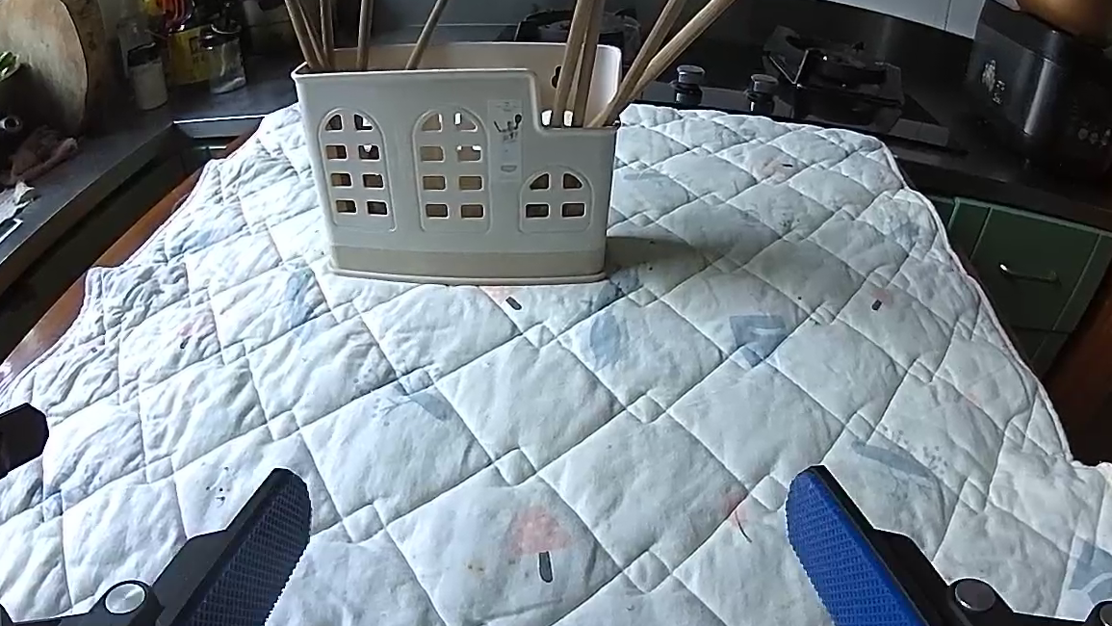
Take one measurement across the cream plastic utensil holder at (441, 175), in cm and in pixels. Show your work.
Real size ≈ 15.9 cm
Edge pixels: (455, 43), (455, 282)
Apparent size = 282 - 43 = 239 px
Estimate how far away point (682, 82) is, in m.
0.773
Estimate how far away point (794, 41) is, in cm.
88.7
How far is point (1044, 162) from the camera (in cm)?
67.6
